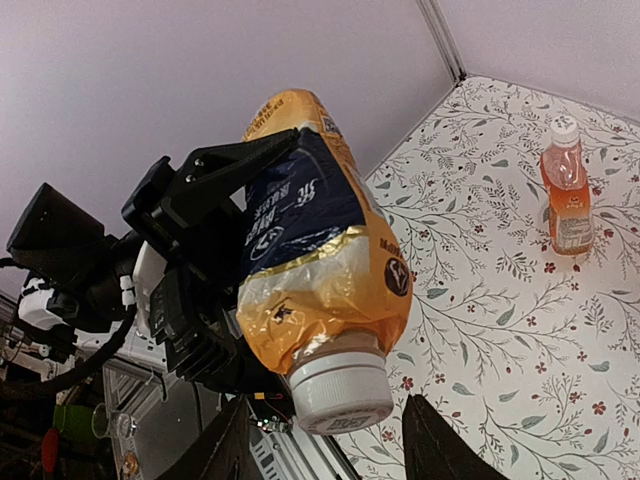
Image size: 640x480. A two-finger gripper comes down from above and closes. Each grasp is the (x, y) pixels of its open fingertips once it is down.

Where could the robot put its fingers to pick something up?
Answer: [[538, 157], [584, 129]]

